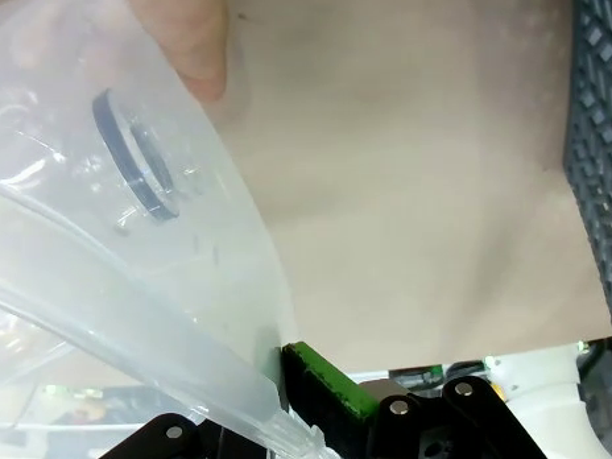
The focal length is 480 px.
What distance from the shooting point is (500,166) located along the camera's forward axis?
0.25m

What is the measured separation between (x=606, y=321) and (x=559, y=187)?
24.2 centimetres

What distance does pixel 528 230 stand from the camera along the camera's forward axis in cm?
29.2

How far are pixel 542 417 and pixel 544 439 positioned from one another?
0.092 feet

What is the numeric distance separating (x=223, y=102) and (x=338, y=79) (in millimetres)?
53

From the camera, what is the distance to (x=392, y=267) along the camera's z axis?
321 millimetres

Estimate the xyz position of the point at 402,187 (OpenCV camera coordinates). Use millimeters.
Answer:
(54, -23, 261)

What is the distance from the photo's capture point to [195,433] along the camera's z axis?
0.10 metres

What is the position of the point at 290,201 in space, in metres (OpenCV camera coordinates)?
(-0.008, -0.016, 0.267)

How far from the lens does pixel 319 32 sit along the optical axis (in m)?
0.19

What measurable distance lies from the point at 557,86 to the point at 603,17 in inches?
2.37

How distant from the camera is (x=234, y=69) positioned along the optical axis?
0.20 metres

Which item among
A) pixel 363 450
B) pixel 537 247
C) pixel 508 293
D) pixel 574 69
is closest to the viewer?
pixel 363 450

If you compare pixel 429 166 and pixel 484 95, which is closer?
pixel 484 95

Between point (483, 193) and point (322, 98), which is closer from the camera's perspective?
point (322, 98)

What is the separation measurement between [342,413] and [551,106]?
0.624 ft

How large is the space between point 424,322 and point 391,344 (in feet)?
0.15

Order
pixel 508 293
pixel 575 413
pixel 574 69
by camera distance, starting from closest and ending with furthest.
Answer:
pixel 574 69 → pixel 508 293 → pixel 575 413

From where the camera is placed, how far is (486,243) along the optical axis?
303 millimetres

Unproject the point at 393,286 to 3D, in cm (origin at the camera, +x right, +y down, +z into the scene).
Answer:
(6.4, 4.1, 34.1)

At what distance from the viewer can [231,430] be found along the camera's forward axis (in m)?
0.10

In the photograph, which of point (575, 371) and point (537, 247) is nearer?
point (537, 247)

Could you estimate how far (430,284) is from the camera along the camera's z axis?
34.0 cm
